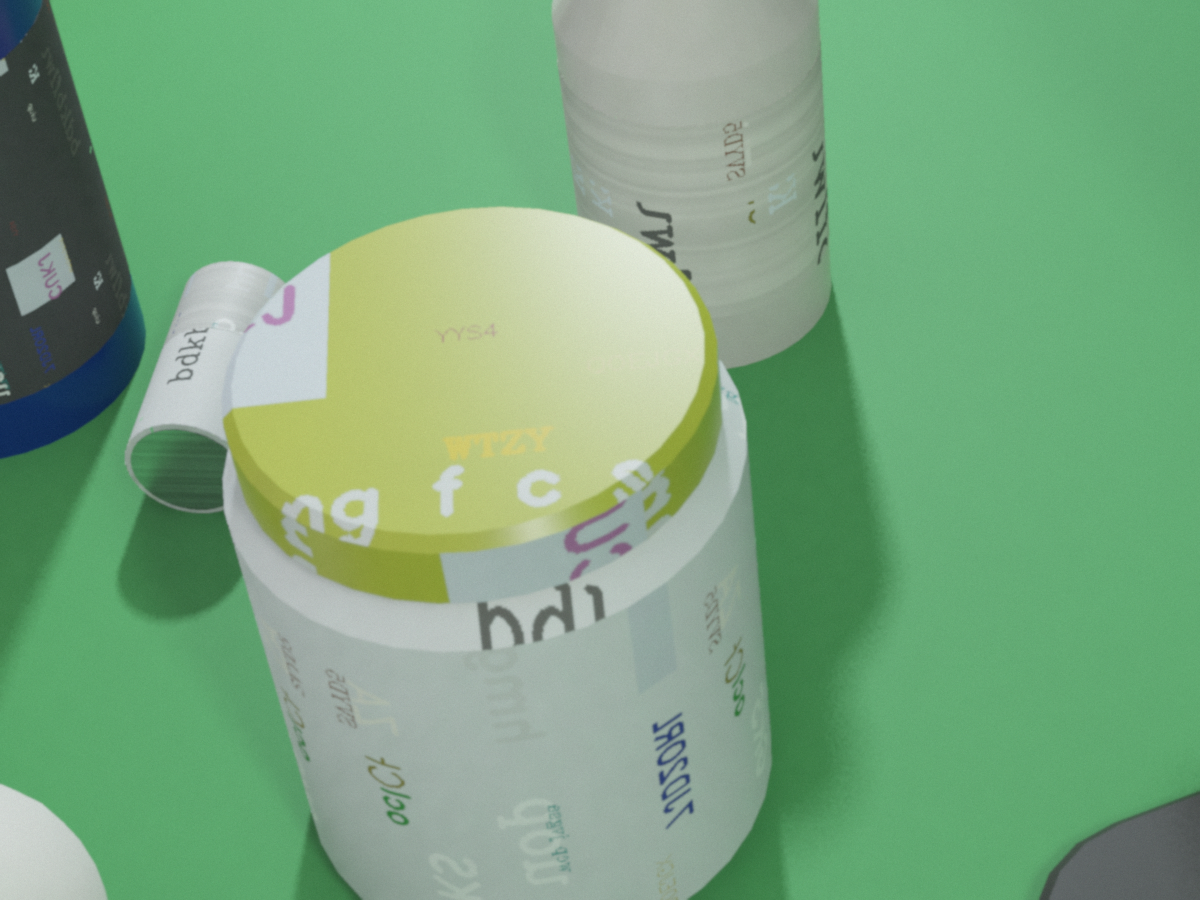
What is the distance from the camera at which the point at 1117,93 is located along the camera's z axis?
60.2 cm

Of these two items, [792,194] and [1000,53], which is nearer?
[792,194]

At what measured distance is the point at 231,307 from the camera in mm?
539

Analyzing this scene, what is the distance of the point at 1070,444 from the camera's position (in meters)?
0.523

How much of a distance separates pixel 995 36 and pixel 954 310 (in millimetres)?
99

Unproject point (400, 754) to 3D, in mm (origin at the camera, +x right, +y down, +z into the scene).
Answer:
(-32, 48, 408)

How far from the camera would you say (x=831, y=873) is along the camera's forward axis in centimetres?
45.5

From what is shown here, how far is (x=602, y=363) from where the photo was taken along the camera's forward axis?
0.398 m

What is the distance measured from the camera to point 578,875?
42.8 cm

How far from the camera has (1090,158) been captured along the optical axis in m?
0.586

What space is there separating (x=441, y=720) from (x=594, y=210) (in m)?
0.164

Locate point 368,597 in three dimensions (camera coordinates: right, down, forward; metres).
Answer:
(-0.035, 0.022, 0.389)

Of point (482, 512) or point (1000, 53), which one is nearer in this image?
point (482, 512)

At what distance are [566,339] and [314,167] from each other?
223 millimetres

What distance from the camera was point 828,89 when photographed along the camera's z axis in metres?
0.614

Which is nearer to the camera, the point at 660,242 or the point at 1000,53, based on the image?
the point at 660,242

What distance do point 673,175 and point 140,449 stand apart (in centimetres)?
12.1
